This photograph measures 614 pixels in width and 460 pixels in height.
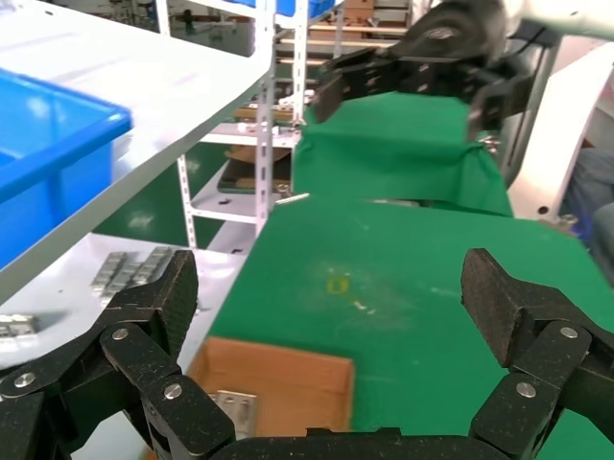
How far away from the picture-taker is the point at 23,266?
0.251 meters

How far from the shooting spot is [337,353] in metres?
0.556

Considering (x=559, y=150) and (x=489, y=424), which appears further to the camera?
(x=559, y=150)

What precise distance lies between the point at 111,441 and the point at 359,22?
3.851 meters

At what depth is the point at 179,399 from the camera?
0.085 metres

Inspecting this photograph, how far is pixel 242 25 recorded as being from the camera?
621.8 centimetres

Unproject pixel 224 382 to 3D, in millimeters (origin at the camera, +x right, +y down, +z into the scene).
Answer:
(-102, 189, 509)

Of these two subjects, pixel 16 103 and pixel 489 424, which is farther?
pixel 16 103

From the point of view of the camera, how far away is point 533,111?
67.69 inches

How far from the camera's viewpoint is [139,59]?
0.604 meters

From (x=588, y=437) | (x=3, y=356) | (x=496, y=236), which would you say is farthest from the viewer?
(x=496, y=236)

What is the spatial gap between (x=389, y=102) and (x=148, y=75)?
1162 millimetres

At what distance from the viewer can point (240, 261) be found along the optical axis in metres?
0.916

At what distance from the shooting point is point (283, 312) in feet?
2.027

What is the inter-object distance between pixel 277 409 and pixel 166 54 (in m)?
0.539

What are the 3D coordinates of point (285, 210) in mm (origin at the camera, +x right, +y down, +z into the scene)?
(-45, -40, 863)

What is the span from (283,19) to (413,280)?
97.8 centimetres

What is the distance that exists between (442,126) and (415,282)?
84.1 centimetres

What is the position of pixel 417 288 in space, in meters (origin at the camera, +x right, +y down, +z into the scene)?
(0.178, 0.095, 0.673)

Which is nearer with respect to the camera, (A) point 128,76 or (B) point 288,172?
(A) point 128,76

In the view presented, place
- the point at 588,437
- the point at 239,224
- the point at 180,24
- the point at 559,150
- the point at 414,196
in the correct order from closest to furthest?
the point at 588,437, the point at 414,196, the point at 559,150, the point at 239,224, the point at 180,24

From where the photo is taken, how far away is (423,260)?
736mm

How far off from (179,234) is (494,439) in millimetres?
2233
